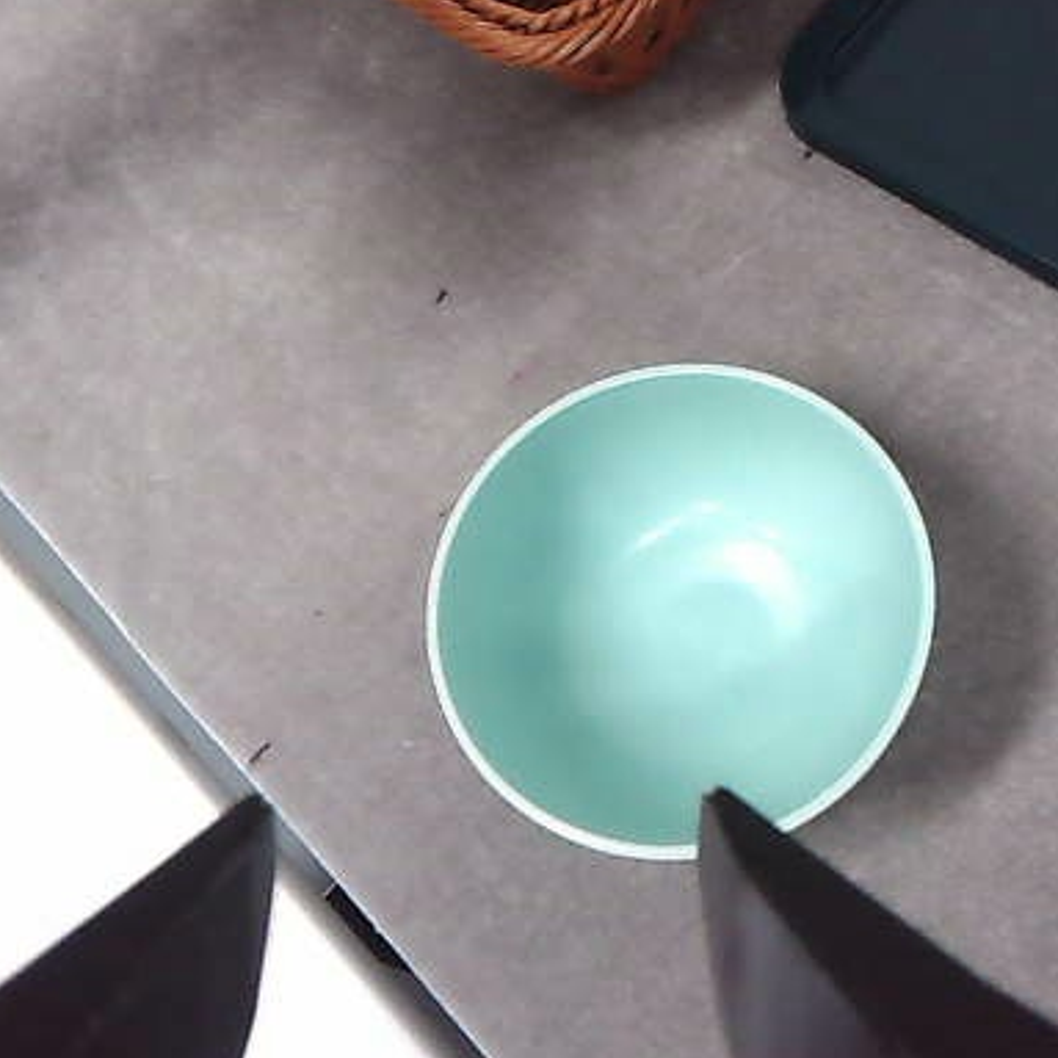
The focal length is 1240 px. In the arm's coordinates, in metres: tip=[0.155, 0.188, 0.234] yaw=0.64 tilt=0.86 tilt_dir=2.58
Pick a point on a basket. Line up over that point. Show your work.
Basket: at (589, 12)
Going straight down, the gripper lands at: (816, 990)
Gap right in the image ≈ -0.027 m
Gap up in the image ≈ 0.251 m
Image right, in the arm's axes = (cos(yaw), sin(yaw)) = (cos(0.64), sin(0.64)) = (0.802, 0.597)
Image up, in the arm's axes = (-sin(yaw), cos(yaw)) = (-0.597, 0.802)
Move = gap right * image right + gap up * image up = -0.027 * (0.802, 0.597) + 0.251 * (-0.597, 0.802) = (-0.172, 0.185) m
Target = tip + move = (0.155, 0.188) + (-0.172, 0.185) = (-0.017, 0.373) m
Distance to move = sqrt((-0.172)^2 + 0.185^2) = 0.253 m
Lined up to begin with (within 0.02 m)? 0.253 >= 0.02, so no
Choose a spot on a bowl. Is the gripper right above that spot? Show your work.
Bowl: at (683, 595)
Going straight down, the gripper lands at: (816, 990)
Gap right in the image ≈ -0.025 m
Gap up in the image ≈ 0.102 m
Image right, in the arm's axes = (cos(yaw), sin(yaw)) = (cos(0.64), sin(0.64)) = (0.802, 0.597)
Image up, in the arm's axes = (-sin(yaw), cos(yaw)) = (-0.597, 0.802)
Move = gap right * image right + gap up * image up = -0.025 * (0.802, 0.597) + 0.102 * (-0.597, 0.802) = (-0.081, 0.067) m
Target = tip + move = (0.155, 0.188) + (-0.081, 0.067) = (0.074, 0.255) m
Distance to move = sqrt((-0.081)^2 + 0.067^2) = 0.105 m
Lined up (within 0.02 m)? 0.105 >= 0.02, so no
